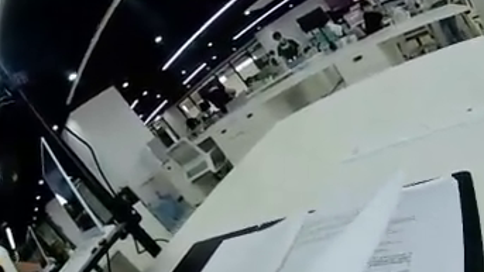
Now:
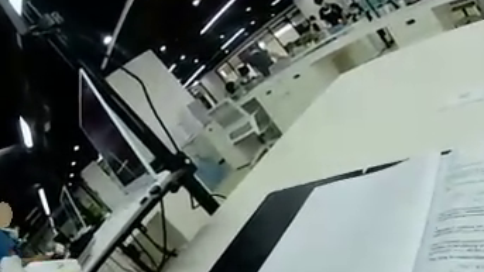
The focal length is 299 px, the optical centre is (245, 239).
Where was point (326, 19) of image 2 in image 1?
[284, 54]
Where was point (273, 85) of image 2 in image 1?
[228, 124]
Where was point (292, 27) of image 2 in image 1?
[253, 61]
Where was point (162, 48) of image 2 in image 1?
[125, 84]
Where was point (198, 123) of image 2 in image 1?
[157, 161]
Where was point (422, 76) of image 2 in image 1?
[334, 129]
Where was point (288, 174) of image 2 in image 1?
[212, 225]
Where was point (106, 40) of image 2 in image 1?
[71, 76]
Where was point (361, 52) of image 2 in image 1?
[315, 88]
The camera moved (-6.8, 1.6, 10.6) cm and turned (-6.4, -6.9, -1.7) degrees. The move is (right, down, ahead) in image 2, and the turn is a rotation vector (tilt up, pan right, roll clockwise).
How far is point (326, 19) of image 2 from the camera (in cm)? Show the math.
Match in image 1: (284, 54)
Lens distortion: too large to triangulate
Estimated depth ≈ 407.3 cm
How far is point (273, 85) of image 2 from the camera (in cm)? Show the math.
Match in image 1: (228, 124)
Lens distortion: too large to triangulate
Estimated depth ≈ 257.2 cm
